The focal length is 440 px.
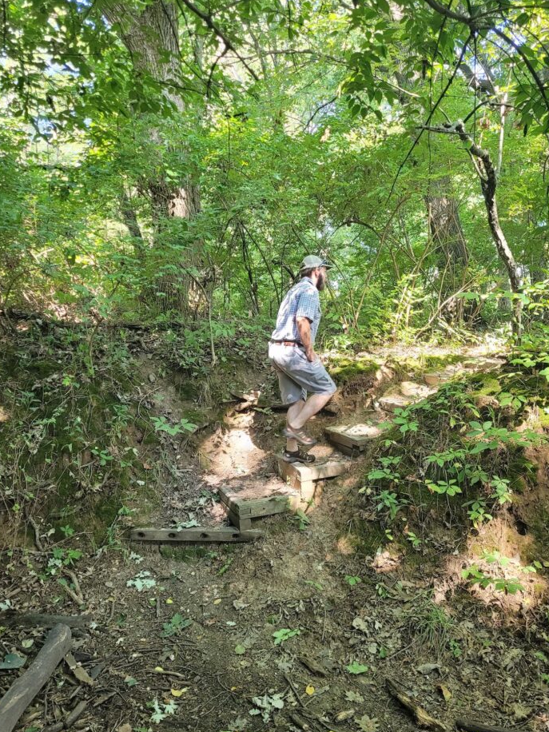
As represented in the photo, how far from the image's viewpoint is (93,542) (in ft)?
13.9

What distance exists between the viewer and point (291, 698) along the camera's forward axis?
9.37ft

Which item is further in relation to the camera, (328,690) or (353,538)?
(353,538)

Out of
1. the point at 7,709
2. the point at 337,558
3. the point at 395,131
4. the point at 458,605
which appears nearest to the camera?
the point at 7,709

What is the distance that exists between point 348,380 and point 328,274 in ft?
8.95

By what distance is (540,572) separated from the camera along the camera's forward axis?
10.4ft

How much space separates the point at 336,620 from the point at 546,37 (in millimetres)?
7164

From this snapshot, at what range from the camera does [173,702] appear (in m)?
2.83

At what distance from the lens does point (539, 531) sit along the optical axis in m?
3.32

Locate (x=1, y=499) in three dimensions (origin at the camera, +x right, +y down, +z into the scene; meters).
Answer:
(-2.54, 1.24, 4.10)

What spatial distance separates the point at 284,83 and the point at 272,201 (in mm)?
2722

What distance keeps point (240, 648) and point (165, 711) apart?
0.70 metres

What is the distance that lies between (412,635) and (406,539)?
2.58ft

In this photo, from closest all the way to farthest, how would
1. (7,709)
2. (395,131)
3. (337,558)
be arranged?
(7,709) < (337,558) < (395,131)

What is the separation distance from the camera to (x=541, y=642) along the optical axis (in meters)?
2.88

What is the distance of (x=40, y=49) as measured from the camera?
151 inches

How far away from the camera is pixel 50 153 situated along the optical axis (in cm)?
572

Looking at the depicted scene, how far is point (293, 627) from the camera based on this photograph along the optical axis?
3.46m

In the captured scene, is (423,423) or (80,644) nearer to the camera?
(80,644)

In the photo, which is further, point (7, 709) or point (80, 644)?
point (80, 644)

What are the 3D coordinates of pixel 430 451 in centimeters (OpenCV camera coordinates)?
(146, 80, 403)

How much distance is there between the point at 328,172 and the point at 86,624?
606cm

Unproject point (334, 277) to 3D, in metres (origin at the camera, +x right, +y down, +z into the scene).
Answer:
(1.08, -1.58, 7.86)
